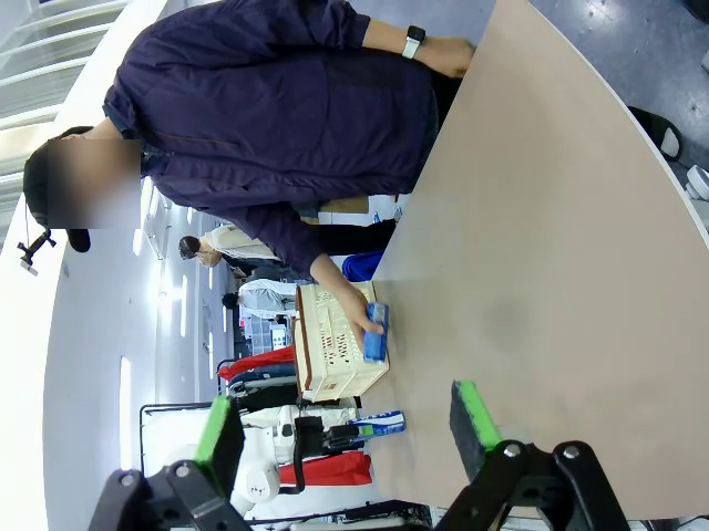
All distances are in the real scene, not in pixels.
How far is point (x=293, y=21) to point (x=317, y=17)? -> 4.3 cm.
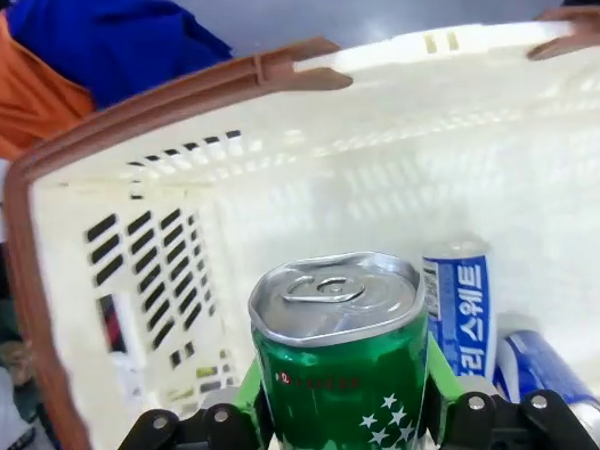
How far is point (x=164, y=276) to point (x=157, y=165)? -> 7.9 cm.
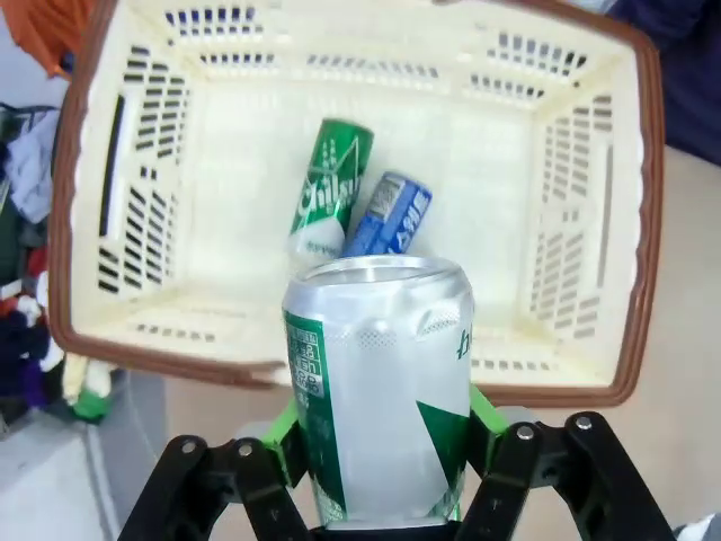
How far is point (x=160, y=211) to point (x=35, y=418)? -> 172.3 cm.
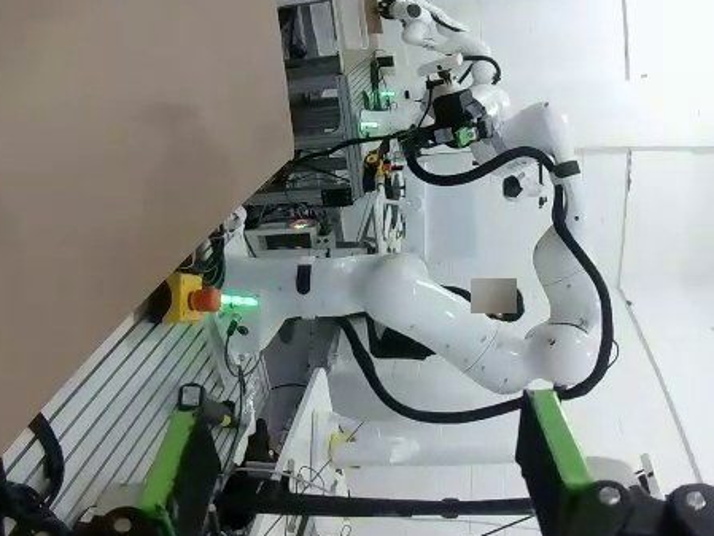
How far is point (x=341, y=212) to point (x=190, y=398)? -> 213.7 cm.
